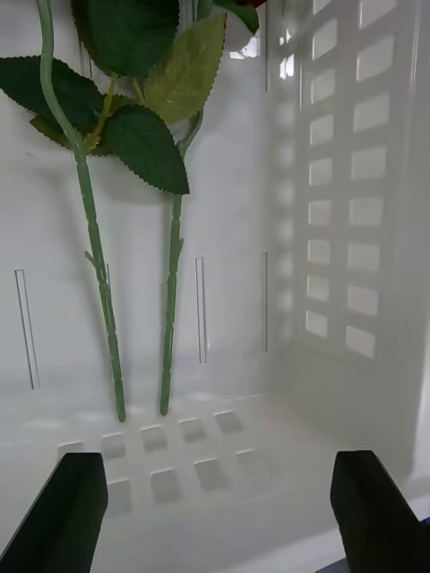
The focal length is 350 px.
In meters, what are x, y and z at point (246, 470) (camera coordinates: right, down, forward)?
(0.020, 0.103, 0.197)

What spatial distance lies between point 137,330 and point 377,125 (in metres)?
0.177

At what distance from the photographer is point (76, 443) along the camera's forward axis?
8.54 inches

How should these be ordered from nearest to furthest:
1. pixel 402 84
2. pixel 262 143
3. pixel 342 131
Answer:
pixel 402 84 < pixel 342 131 < pixel 262 143

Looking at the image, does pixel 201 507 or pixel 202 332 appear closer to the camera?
pixel 201 507

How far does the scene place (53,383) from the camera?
0.215 metres

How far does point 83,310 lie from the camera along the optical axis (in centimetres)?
21.3

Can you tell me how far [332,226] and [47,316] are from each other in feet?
0.588

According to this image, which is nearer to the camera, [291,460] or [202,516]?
[202,516]

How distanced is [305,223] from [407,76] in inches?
3.83

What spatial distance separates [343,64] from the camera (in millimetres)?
192

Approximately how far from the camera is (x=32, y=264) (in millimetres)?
199

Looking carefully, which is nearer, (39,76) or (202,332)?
(39,76)

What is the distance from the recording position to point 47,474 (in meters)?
0.195

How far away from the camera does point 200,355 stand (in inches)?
9.52

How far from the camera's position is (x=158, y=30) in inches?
6.90

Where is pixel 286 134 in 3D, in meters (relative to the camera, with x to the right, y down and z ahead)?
(0.050, -0.101, 0.231)

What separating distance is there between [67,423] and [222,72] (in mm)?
238

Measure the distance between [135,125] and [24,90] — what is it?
5.8cm

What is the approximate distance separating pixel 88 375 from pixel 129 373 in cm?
2.5

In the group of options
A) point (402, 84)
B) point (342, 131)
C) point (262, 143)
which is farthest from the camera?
point (262, 143)

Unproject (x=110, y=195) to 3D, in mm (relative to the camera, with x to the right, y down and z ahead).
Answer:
(-58, -54, 205)

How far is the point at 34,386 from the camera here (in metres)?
0.212
